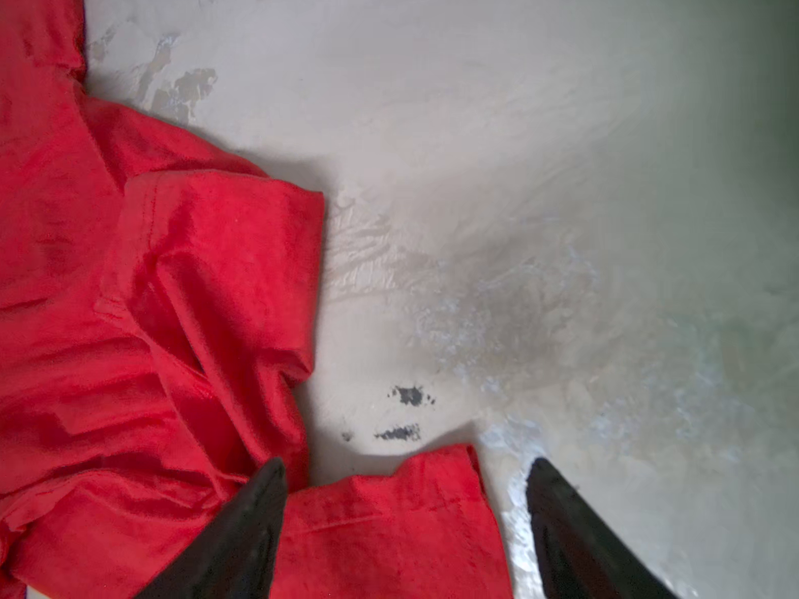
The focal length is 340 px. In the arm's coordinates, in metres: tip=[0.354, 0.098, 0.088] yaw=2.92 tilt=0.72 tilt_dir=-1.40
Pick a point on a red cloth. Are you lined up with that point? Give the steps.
Red cloth: pixel (123, 254)
Where the gripper would land if lowered vertically: (451, 435)
Gap right in the image ≈ -0.173 m
Gap up in the image ≈ 0.087 m
Image right, in the arm's axes = (cos(yaw), sin(yaw)) = (cos(2.92), sin(2.92)) = (-0.976, 0.220)
Image up, in the arm's axes = (-sin(yaw), cos(yaw)) = (-0.220, -0.976)
Move = gap right * image right + gap up * image up = -0.173 * (-0.976, 0.220) + 0.087 * (-0.220, -0.976) = (0.150, -0.123) m
Target = tip + move = (0.354, 0.098) + (0.150, -0.123) = (0.504, -0.025) m
Distance to move = sqrt(0.150^2 + (-0.123)^2) = 0.194 m
Lined up (within 0.02 m)? 0.194 >= 0.02, so no
